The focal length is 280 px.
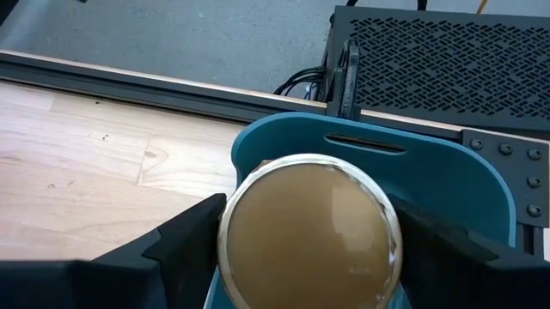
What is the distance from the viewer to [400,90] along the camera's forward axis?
0.519 metres

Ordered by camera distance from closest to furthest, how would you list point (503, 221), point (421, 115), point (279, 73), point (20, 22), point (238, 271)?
point (238, 271)
point (503, 221)
point (421, 115)
point (279, 73)
point (20, 22)

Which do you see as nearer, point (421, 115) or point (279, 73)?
point (421, 115)

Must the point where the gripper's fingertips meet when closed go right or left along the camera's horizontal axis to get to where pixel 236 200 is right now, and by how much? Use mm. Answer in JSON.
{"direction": "left", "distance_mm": 24}

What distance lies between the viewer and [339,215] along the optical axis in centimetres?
9.5

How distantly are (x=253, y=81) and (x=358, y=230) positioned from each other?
3.556ft

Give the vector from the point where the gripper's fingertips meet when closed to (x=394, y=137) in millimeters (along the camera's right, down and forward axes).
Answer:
(53, -28, 41)

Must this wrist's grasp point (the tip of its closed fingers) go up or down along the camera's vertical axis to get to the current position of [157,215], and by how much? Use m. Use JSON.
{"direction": "down", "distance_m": 0.028}

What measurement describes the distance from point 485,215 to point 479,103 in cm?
46.6

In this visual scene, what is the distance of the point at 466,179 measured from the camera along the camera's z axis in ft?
0.509

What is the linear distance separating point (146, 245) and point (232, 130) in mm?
167

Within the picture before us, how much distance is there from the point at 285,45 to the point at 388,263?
1171mm

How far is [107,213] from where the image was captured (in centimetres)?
21.6

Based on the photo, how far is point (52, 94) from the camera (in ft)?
0.781

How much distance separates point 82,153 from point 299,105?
18.1 cm

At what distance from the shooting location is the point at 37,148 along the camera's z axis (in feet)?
0.748

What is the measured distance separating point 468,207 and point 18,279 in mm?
188

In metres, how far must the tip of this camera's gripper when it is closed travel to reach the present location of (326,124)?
0.055

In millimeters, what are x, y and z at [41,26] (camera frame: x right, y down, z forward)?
(-1035, -570, 1211)

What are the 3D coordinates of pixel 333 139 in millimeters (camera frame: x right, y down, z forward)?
(33, -10, 165)

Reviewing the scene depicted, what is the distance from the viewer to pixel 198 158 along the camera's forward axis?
22.3cm

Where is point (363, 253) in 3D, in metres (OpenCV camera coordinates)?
(0.028, 0.032, 0.090)

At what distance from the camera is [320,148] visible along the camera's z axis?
0.559 feet

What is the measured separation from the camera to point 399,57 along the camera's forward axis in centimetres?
53.4

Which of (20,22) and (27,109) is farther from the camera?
(20,22)

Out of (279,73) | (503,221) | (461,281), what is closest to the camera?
(461,281)

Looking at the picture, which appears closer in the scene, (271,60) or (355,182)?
(355,182)
